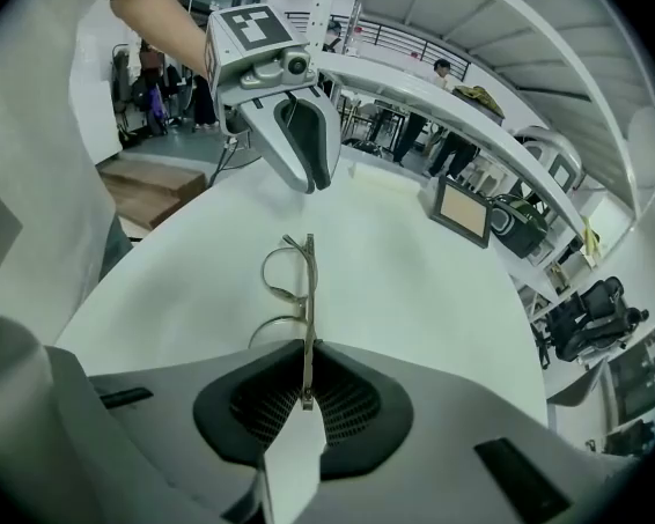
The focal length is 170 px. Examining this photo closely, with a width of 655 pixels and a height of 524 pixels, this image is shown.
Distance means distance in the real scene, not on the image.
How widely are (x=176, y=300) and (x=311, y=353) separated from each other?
0.121m

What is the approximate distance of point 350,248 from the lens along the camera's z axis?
0.691ft

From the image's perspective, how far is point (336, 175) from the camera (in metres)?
0.345

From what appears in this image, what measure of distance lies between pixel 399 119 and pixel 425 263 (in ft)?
13.756

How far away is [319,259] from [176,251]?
0.153 metres

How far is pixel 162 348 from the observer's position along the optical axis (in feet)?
0.299

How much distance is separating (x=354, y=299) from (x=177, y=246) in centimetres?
19.1

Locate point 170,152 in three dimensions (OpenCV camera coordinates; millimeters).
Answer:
(-1905, -1340, 1410)

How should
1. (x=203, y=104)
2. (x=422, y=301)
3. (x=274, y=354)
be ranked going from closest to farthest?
(x=274, y=354) → (x=422, y=301) → (x=203, y=104)

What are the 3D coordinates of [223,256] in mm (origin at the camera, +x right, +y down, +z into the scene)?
(-103, -5, 156)

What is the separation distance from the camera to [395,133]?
9.971 ft

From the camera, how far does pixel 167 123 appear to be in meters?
1.775

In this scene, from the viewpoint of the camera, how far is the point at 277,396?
3.00 inches

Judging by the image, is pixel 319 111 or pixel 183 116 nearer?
pixel 319 111

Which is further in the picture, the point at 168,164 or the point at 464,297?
the point at 168,164

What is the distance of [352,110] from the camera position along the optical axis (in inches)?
111.38

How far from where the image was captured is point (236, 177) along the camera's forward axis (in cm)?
25.1

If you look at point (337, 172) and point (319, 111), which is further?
point (337, 172)

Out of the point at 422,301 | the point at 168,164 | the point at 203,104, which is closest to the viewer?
the point at 422,301

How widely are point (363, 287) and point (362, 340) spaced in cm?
5.5

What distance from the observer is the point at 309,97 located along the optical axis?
131 mm

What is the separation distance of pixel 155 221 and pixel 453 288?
157.0 cm

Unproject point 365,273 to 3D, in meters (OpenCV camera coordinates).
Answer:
(0.042, 0.013, 0.192)
